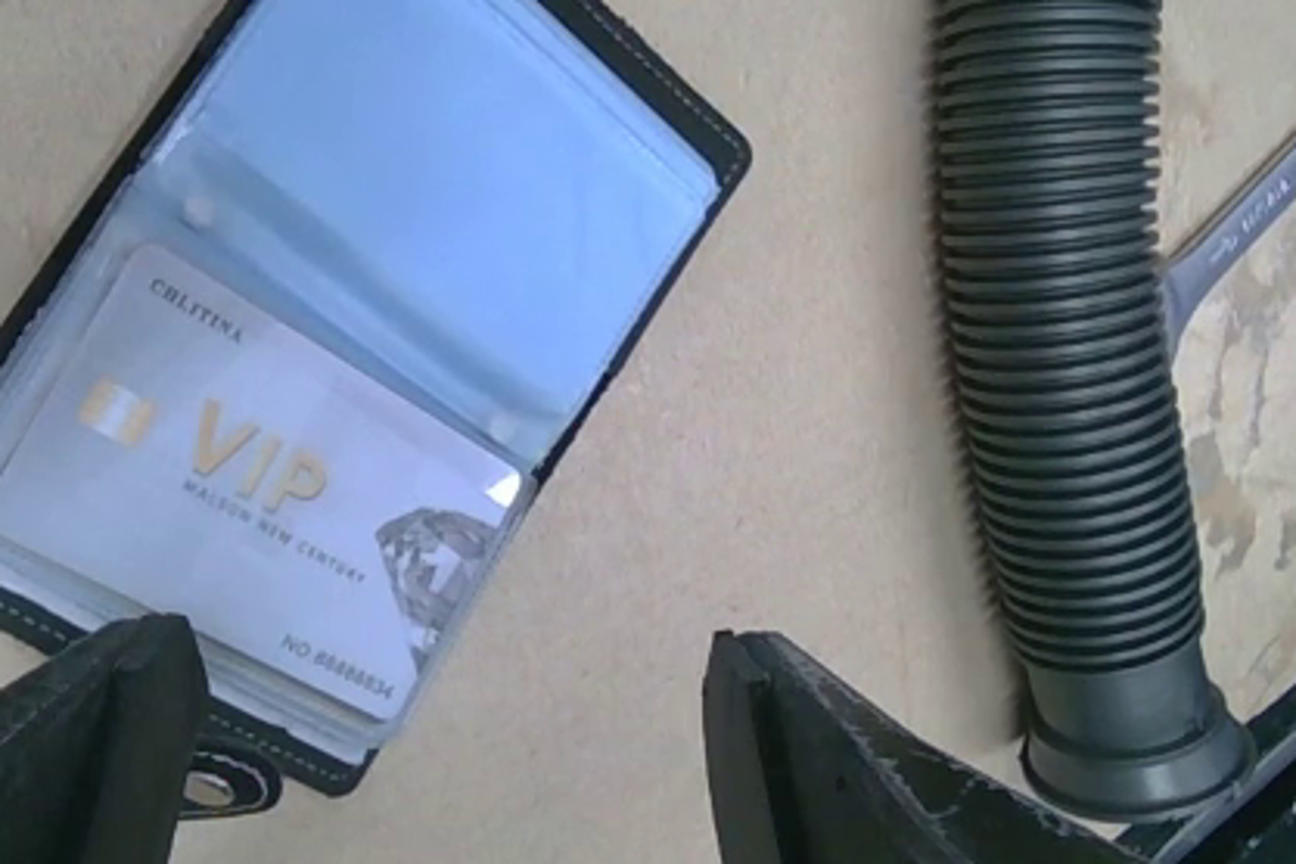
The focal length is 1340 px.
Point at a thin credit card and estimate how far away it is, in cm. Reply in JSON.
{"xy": [228, 477], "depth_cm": 23.5}
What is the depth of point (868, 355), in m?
0.32
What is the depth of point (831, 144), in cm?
30.2
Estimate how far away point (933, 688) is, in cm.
34.2
